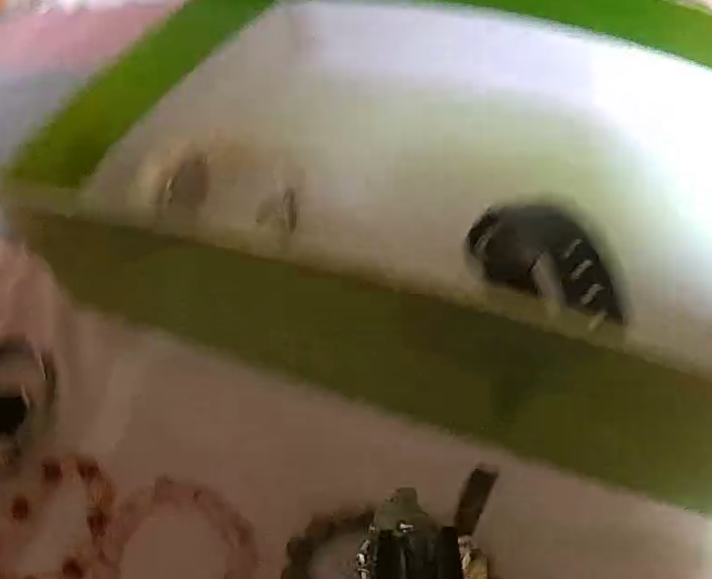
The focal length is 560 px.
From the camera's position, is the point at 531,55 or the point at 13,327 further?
the point at 531,55

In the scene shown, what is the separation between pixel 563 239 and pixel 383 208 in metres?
0.097

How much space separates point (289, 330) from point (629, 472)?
10.3cm

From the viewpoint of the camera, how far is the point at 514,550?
0.463 feet

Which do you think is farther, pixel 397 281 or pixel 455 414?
pixel 455 414

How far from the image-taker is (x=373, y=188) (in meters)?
0.237

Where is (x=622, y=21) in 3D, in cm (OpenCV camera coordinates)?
(11.7, -13.3, 22.1)

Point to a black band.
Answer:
(546,259)

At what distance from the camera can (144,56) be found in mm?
217

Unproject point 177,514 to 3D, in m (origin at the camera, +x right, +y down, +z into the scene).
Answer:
(-0.058, 0.068, 0.161)

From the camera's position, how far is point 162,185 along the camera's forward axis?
0.654ft

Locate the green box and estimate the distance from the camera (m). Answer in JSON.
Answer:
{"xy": [429, 350], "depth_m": 0.131}

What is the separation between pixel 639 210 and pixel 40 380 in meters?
0.257

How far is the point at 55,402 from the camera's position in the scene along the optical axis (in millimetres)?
194

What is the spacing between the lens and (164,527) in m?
0.159

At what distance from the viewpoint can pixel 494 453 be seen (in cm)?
16.0

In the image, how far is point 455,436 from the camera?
165mm

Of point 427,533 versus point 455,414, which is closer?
point 427,533

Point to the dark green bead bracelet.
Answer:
(303, 554)

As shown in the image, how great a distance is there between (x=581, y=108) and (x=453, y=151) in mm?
77
